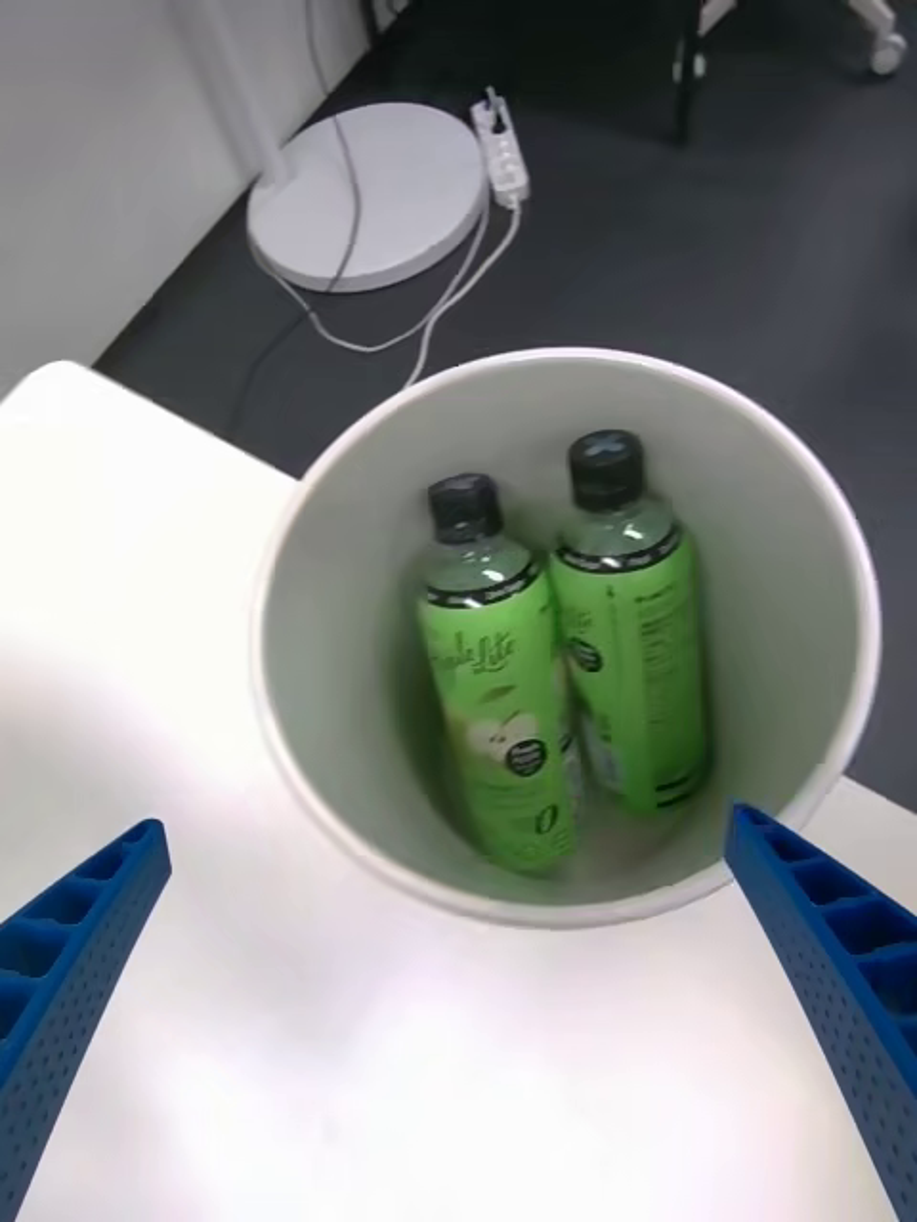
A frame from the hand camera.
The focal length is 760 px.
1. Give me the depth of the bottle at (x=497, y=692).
roughly 34.0 cm
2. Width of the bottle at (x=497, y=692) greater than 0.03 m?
yes
